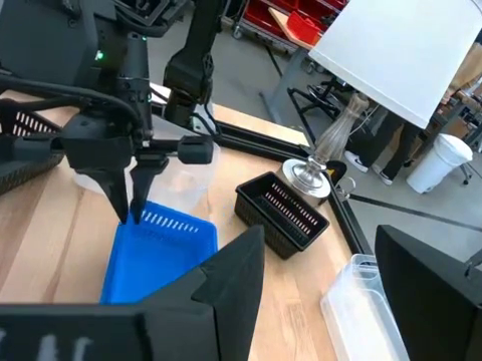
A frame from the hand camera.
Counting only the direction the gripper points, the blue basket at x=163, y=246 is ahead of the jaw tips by 284 mm.
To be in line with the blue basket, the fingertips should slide 182 mm to the left.
